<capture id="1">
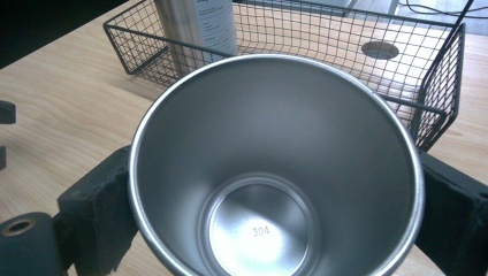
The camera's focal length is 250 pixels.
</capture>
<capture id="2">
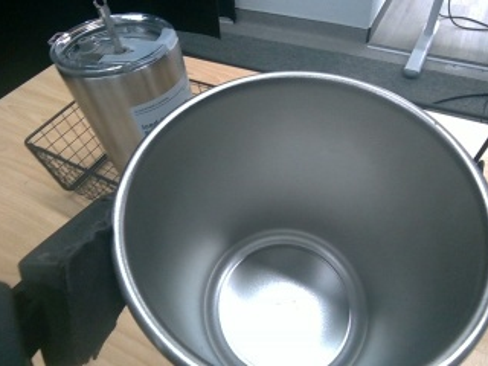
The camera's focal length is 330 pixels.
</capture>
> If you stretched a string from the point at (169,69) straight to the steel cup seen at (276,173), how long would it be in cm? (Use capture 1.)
A string stretched from the point at (169,69) to the steel cup seen at (276,173) would measure 30.6 centimeters.
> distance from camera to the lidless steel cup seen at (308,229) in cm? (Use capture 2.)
The camera sees the lidless steel cup seen at (308,229) at a depth of 11.6 centimeters.
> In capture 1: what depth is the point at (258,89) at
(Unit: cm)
In camera coordinates, the point at (258,89) has a depth of 9.4 centimeters.
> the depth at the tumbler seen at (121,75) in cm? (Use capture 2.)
In camera coordinates, the tumbler seen at (121,75) has a depth of 22.2 centimeters.
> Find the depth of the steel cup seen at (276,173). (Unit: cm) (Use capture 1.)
The range from the camera to the steel cup seen at (276,173) is 11.8 centimeters.
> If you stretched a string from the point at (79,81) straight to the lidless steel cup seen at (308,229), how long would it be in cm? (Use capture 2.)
The estimated distance from the lidless steel cup seen at (308,229) to the point at (79,81) is 19.1 centimeters.
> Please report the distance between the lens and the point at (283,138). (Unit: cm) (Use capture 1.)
Along the camera's viewing axis, the point at (283,138) is 10.5 centimeters out.
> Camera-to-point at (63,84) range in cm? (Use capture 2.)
The depth of the point at (63,84) is 52.3 centimeters.
